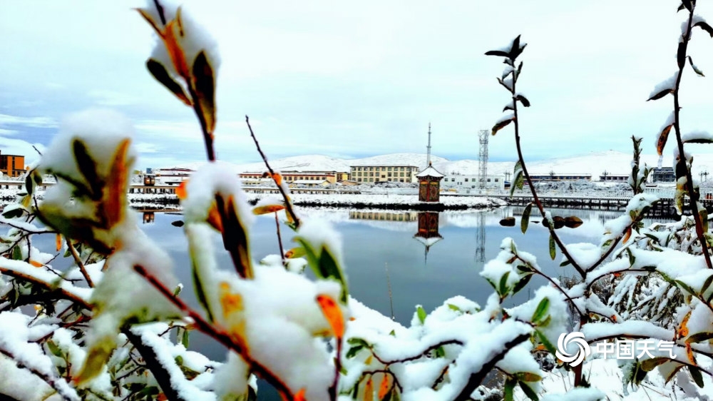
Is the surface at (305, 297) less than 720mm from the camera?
Yes

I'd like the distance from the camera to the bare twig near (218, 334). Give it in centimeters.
Approximately 40cm

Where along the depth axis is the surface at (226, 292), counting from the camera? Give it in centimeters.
Approximately 40cm

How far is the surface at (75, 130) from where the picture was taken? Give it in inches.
Approximately 15in

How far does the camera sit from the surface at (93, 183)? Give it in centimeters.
Approximately 39cm

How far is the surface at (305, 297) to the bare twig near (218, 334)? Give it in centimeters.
Approximately 8cm

